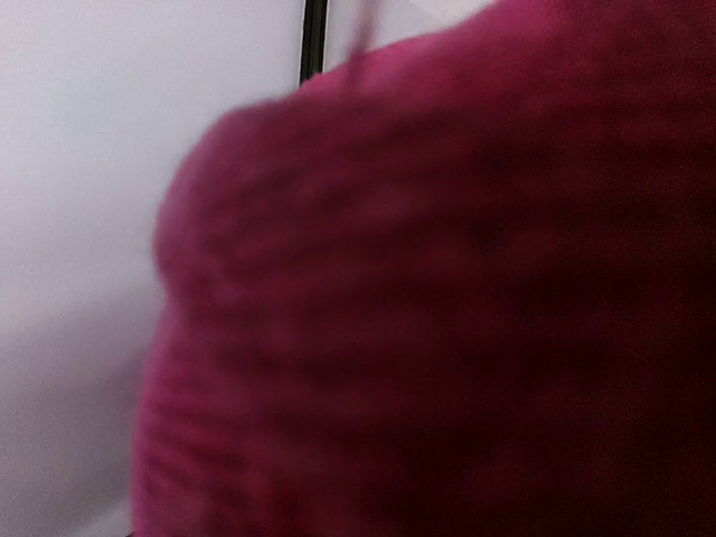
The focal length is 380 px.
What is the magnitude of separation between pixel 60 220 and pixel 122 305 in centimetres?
13.2

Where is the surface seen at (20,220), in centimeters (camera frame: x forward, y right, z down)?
(27.8, -32.0, -4.8)

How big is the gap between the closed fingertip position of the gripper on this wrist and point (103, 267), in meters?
0.404

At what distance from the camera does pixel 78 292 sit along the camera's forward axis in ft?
1.156

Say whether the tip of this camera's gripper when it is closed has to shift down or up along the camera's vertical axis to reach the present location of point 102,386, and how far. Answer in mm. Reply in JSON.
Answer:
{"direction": "down", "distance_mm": 89}

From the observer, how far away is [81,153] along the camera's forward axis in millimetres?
324

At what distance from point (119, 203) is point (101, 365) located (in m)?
0.195

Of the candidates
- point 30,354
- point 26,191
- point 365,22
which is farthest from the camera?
point 365,22

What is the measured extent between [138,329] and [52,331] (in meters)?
0.121

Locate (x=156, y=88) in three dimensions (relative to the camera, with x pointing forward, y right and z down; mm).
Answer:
(384, -230, -216)

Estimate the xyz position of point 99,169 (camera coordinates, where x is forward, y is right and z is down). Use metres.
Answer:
(0.348, -0.272, -0.109)

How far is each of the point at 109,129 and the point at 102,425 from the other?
359 mm

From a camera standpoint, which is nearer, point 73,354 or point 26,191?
point 26,191

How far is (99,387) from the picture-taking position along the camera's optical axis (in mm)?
385

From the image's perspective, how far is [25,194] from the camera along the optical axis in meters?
0.277

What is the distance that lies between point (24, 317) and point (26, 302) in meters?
0.016

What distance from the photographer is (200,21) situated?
39.9 centimetres

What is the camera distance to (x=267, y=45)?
51.9cm

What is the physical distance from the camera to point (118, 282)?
0.398 meters

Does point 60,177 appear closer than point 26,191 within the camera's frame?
No

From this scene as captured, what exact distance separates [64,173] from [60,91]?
8.7 cm

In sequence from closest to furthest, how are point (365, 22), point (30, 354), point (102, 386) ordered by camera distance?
point (30, 354) < point (102, 386) < point (365, 22)

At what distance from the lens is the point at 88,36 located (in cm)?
28.5

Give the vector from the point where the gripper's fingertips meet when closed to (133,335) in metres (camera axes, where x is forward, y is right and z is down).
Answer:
(0.336, -0.273, 0.028)

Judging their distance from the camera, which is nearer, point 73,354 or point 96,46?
point 96,46

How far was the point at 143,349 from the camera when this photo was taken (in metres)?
0.445
